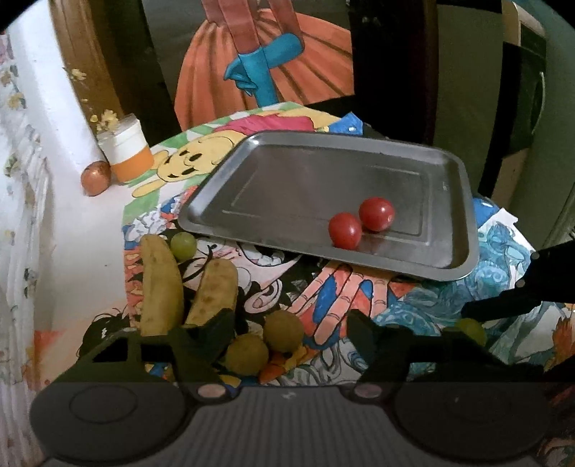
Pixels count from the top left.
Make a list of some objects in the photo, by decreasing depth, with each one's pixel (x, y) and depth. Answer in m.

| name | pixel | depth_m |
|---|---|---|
| brown onion | [95, 179] | 0.367 |
| white and orange jar | [127, 151] | 0.353 |
| metal tray | [280, 190] | 0.284 |
| red cherry tomato | [376, 214] | 0.209 |
| red cherry tomato | [345, 230] | 0.202 |
| yellow banana | [162, 311] | 0.170 |
| brown round fruit | [284, 332] | 0.155 |
| brown round fruit | [248, 354] | 0.146 |

